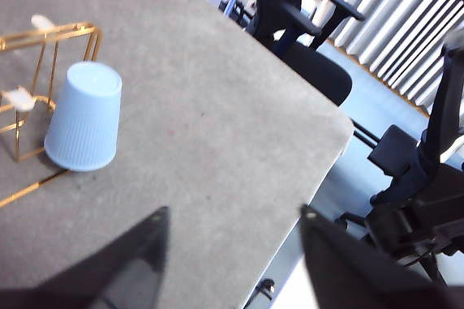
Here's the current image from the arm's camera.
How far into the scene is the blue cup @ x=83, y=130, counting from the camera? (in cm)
About 41.6 centimetres.
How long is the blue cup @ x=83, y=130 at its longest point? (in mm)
I'd put the blue cup @ x=83, y=130 at 135 millimetres.
